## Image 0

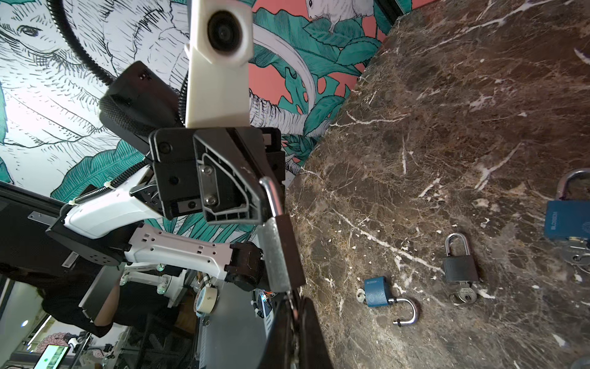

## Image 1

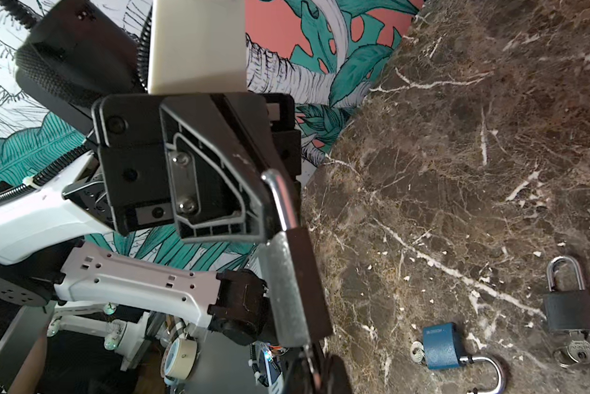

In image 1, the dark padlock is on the right.
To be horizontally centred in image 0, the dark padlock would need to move left.
